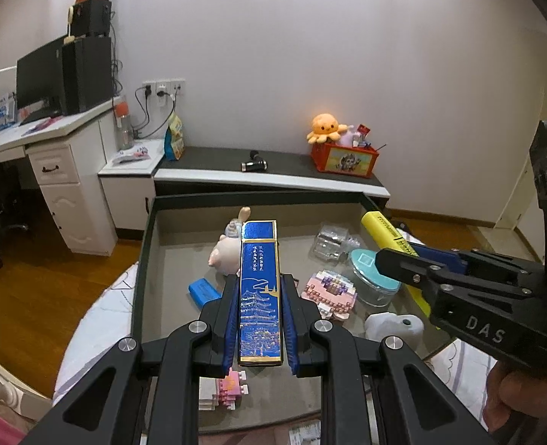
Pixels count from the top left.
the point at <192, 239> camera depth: 26.6 centimeters
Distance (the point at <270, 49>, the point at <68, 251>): 156.2 centimeters
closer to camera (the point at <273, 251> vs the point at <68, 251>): the point at <273, 251>
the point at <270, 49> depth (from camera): 93.7 centimeters
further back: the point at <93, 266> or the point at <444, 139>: the point at <444, 139>
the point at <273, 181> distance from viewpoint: 102.2 centimeters
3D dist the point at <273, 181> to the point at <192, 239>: 78.8 centimeters
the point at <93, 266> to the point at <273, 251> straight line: 126.7 centimeters
